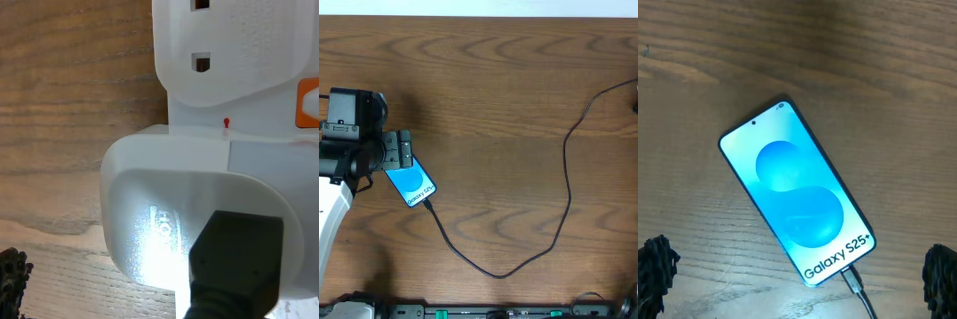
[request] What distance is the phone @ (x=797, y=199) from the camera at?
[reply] 25.2 cm
